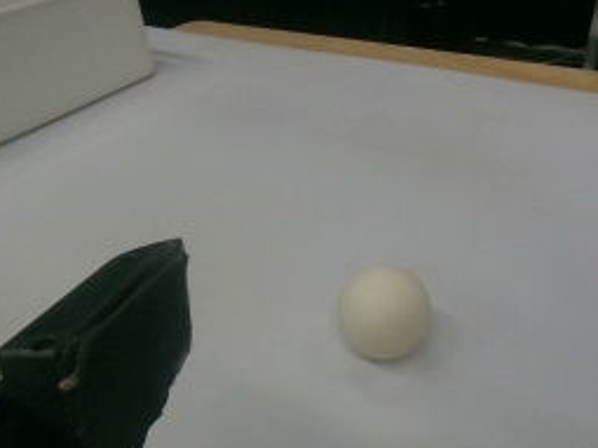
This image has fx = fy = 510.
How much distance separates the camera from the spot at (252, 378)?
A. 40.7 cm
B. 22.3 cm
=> B
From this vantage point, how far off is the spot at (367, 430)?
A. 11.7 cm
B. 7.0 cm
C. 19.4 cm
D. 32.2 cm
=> C
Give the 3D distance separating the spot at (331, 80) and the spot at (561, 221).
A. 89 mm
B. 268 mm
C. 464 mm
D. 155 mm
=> B
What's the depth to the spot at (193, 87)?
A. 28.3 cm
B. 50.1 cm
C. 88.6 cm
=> B
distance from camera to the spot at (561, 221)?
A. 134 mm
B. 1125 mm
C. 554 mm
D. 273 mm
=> D
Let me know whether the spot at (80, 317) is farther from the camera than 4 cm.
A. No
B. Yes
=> B
